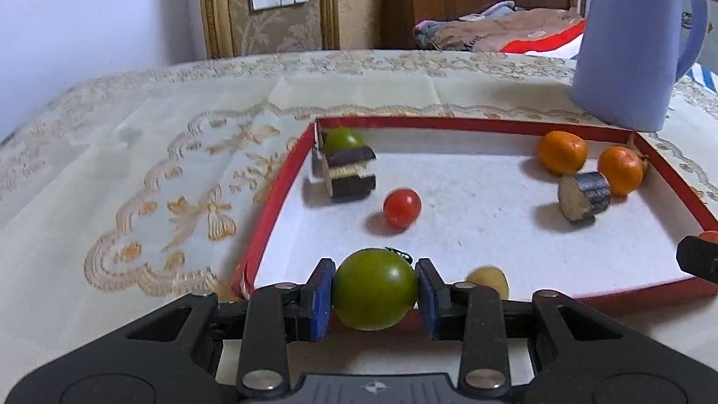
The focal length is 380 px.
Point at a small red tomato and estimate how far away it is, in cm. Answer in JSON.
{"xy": [401, 208], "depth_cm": 24.9}
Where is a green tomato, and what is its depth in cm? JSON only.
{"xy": [374, 296], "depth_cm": 13.0}
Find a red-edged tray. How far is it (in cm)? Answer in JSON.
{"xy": [272, 205], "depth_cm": 23.1}
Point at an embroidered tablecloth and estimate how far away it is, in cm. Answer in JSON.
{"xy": [125, 169], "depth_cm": 32.6}
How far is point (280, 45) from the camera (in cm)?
98.2
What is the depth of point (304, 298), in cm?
10.6
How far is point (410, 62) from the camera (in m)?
0.59
